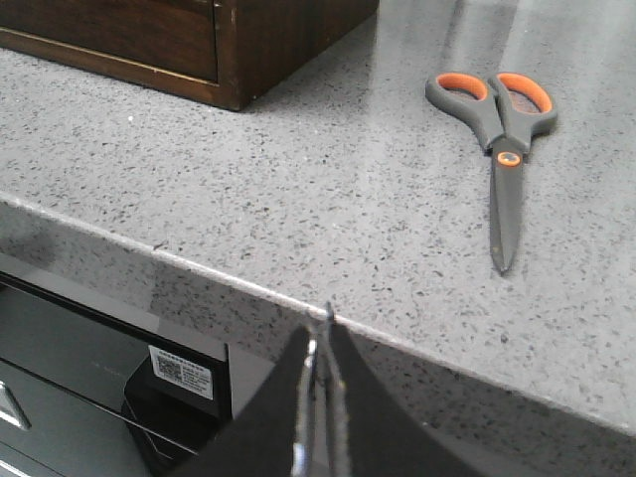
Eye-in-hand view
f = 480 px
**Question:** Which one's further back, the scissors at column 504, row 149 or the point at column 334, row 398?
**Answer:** The scissors at column 504, row 149.

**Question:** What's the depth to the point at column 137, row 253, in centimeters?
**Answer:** 20.0 cm.

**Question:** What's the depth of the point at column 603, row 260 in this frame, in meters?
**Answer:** 0.213 m.

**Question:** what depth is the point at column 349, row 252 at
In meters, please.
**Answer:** 0.205 m.

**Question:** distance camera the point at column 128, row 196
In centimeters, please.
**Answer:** 22.3 cm.

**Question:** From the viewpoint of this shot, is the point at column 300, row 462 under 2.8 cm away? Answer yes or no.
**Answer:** No.

